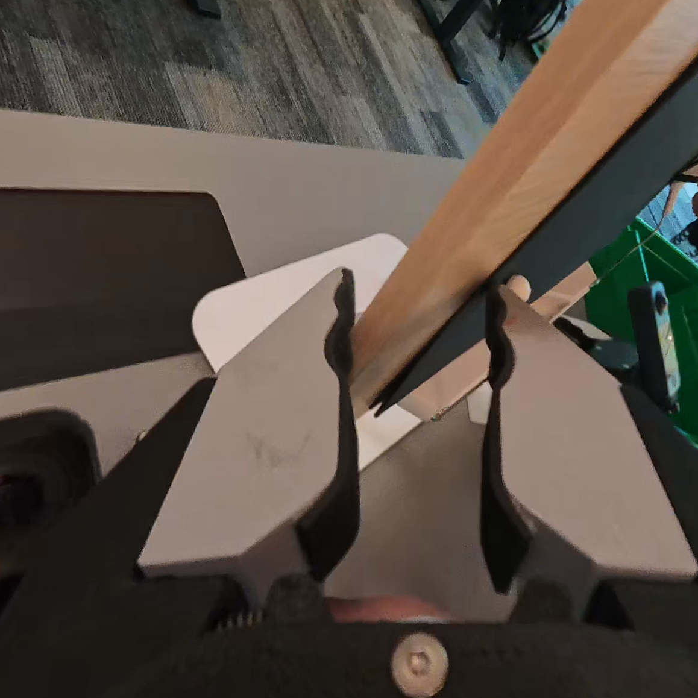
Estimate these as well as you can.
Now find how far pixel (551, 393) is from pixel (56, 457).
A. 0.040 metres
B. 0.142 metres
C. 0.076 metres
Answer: B.
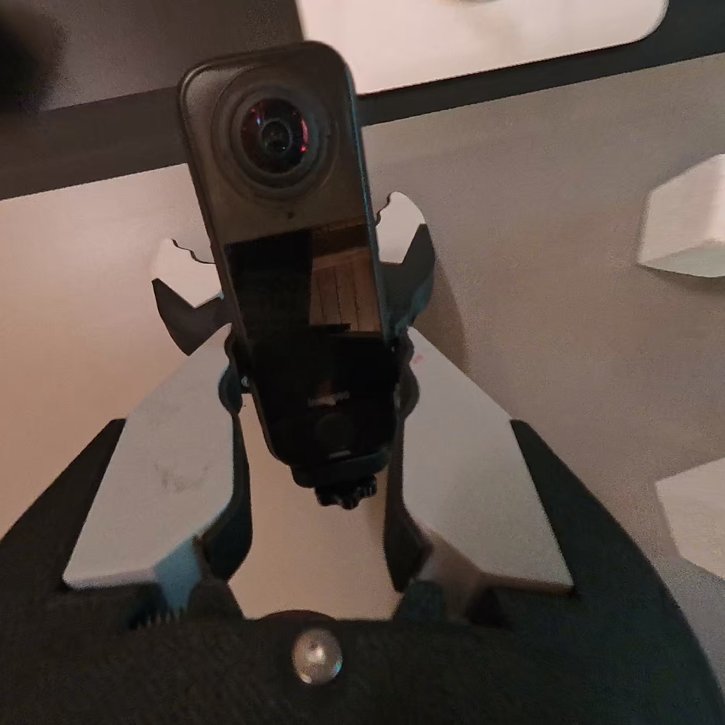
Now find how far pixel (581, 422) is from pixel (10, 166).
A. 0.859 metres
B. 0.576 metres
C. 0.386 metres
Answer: C.
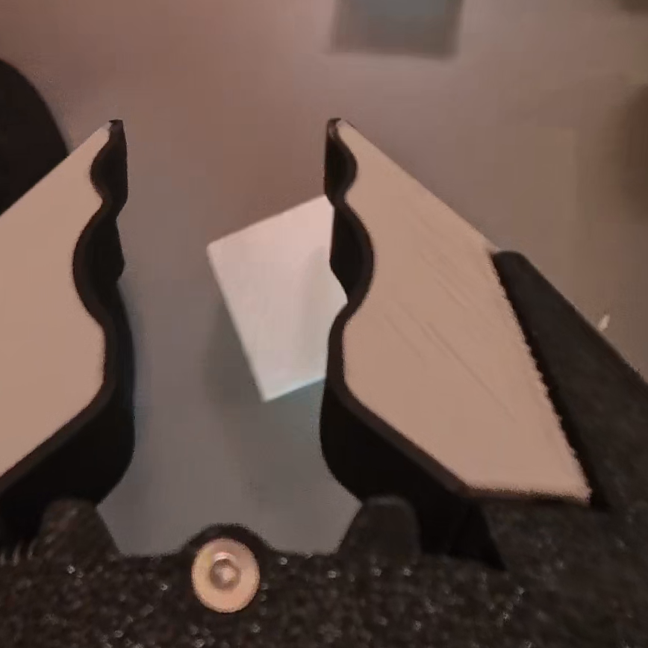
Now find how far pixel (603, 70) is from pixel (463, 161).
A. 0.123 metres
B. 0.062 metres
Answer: B.
